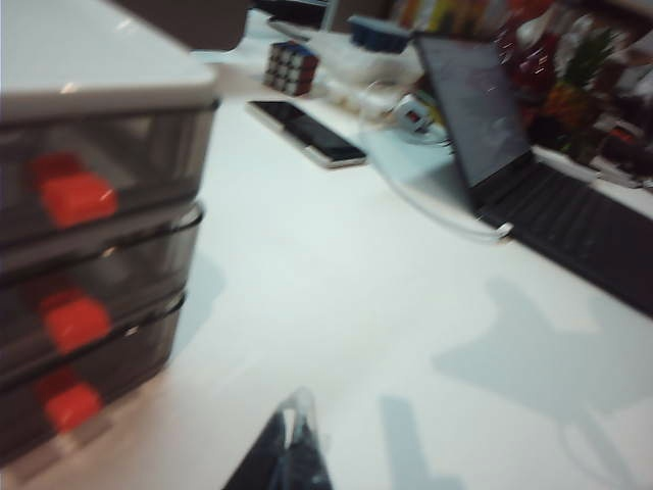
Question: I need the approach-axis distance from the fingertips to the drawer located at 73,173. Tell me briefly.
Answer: Looks like 80mm.

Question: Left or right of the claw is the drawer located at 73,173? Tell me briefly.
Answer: Left, judging by the image.

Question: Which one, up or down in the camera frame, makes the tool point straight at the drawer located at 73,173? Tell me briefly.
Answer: Up in the wrist-cam view.

